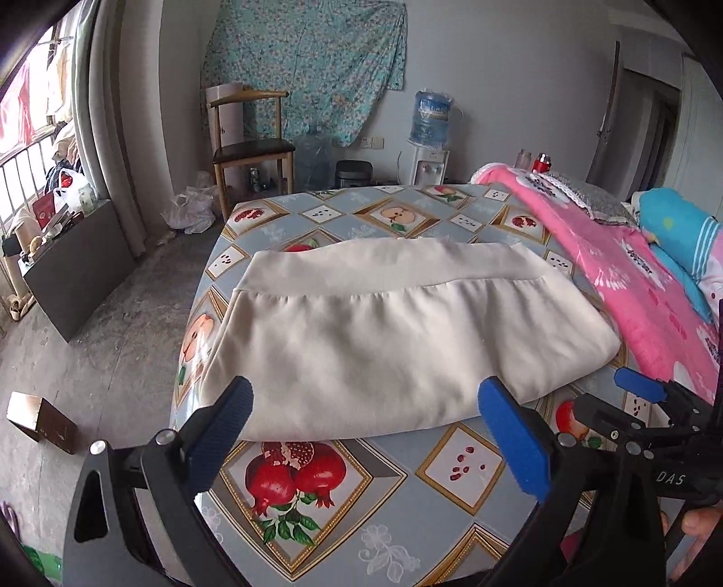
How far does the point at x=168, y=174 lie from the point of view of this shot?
112.0 cm
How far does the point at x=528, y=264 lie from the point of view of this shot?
38.9 cm
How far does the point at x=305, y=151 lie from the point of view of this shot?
153.5 cm
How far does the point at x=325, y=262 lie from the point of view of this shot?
34.6 cm
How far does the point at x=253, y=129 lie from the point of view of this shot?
148.2 cm
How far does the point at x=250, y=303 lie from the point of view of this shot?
28.6 cm
